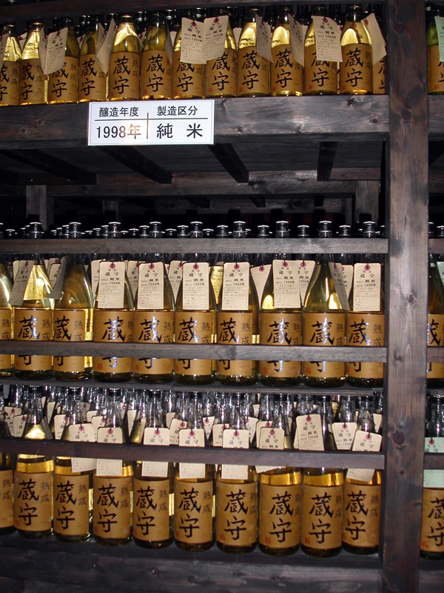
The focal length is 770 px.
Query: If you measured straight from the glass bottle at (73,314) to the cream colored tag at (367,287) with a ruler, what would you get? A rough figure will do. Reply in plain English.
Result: roughly 2 ft
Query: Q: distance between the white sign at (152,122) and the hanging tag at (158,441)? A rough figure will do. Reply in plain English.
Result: The distance is about 2 ft.
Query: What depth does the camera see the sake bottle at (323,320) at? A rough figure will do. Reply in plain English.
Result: It's 5 ft away.
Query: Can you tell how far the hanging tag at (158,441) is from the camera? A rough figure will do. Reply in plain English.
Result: 5 ft, roughly.
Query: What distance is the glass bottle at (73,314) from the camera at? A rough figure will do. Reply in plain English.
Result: It's 5 ft away.
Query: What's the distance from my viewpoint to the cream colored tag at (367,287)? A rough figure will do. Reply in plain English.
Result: Its depth is about 5 ft.
